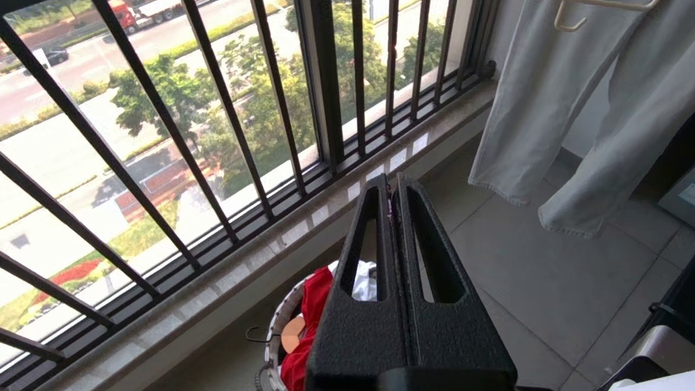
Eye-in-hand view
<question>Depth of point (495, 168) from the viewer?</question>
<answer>That's 110.2 centimetres.</answer>
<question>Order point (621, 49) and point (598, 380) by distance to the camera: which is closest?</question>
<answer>It looks like point (621, 49) is nearer.</answer>
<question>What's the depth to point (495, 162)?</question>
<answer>Close to 109.0 centimetres.</answer>
